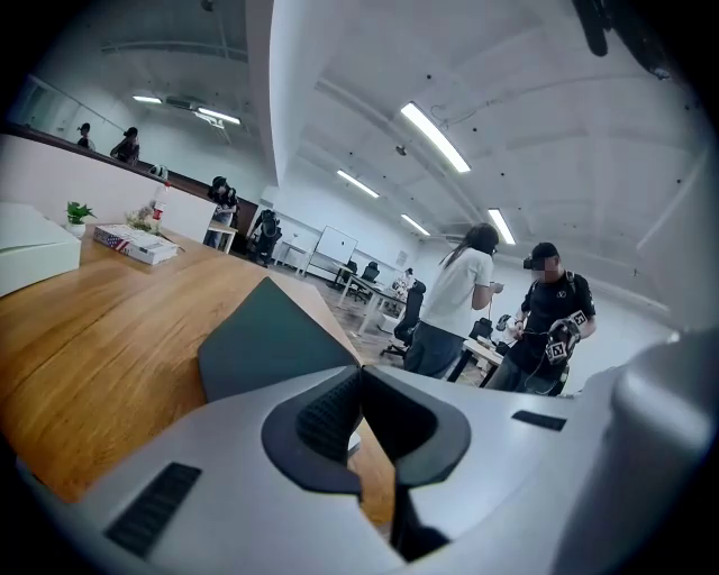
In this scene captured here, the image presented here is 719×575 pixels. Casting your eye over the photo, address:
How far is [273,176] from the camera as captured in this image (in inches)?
136.04

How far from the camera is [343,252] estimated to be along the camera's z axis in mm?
5337

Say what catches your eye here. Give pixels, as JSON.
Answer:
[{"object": "dark cover", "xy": [269, 339]}]

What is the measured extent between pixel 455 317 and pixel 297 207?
15.950 feet

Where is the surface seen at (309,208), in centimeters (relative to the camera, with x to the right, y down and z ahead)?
(-139.0, -220.4, 460.7)

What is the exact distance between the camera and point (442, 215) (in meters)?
4.60

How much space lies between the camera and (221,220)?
223.5 cm

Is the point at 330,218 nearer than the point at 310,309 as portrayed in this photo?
No

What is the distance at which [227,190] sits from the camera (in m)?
1.99

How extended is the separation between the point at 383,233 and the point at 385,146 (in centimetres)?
287.0

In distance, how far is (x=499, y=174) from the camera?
2.24 metres

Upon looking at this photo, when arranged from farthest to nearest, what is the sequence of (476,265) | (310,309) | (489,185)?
(489,185)
(476,265)
(310,309)

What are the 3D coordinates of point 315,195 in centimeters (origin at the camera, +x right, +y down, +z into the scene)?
(-122.8, -256.7, 455.1)

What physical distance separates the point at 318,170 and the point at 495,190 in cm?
453.5

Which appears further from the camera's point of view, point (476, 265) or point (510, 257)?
point (510, 257)

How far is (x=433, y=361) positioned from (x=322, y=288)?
3.92m

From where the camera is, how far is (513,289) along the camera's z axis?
142.00 inches

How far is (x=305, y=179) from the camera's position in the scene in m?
4.28
